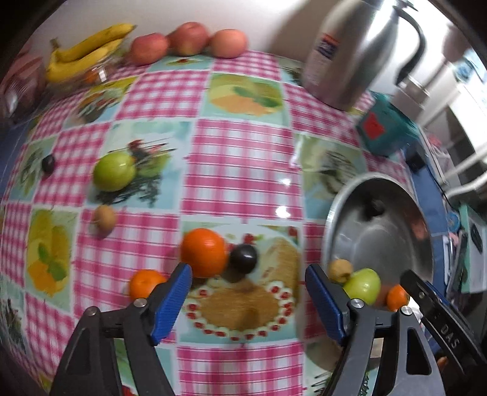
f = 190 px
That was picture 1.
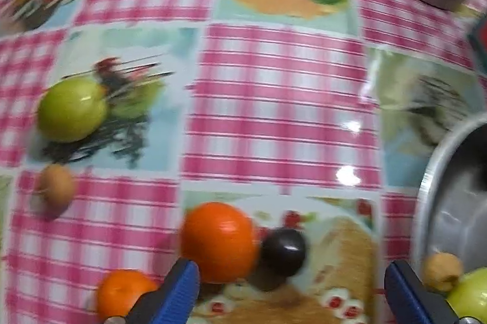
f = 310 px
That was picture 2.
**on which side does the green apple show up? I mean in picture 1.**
Left

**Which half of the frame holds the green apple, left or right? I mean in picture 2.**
Left

